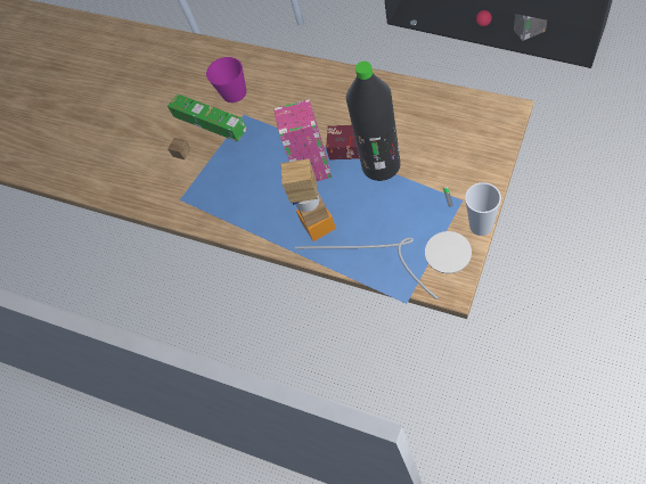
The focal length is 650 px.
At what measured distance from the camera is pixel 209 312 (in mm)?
2038

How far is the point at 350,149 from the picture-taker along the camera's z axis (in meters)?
1.433

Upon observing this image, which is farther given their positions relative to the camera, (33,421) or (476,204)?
(33,421)

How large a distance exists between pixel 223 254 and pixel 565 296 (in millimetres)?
1071

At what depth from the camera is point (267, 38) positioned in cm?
254.7

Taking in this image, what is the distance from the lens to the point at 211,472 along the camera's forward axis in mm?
1810

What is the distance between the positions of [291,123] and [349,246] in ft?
0.912

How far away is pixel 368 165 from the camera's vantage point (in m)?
1.385

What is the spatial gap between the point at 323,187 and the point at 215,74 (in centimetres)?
40.8

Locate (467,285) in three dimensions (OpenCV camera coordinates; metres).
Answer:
(0.289, 0.086, 1.275)

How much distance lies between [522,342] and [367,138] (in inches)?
33.89

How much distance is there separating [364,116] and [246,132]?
0.413m

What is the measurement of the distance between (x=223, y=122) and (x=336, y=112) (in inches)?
10.34

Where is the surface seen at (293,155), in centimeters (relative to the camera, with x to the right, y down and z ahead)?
(-6.0, -18.0, 135.7)

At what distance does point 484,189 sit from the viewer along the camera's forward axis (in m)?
1.260

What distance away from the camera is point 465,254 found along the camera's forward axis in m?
1.301

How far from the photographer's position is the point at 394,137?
4.354 ft

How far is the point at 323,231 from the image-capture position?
1370 mm

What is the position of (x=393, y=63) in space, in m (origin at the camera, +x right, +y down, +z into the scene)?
(0.261, -0.660, 2.377)
